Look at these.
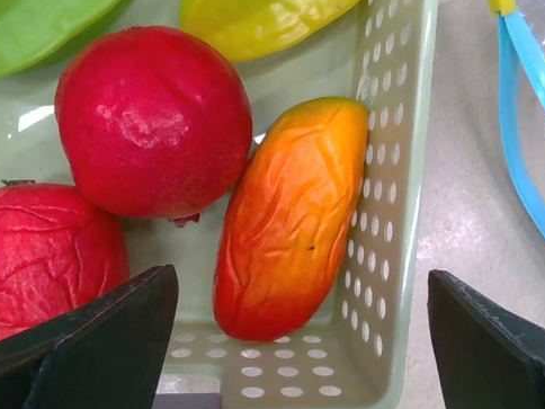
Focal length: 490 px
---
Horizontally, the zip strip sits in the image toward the right.
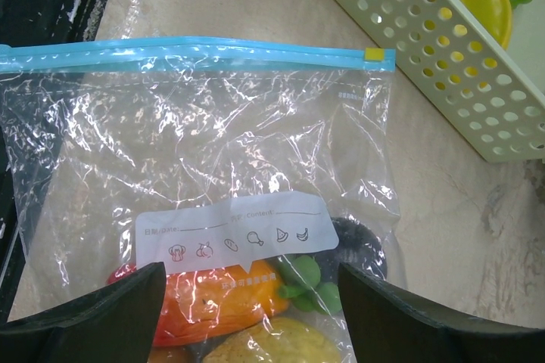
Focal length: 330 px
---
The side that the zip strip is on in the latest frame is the left.
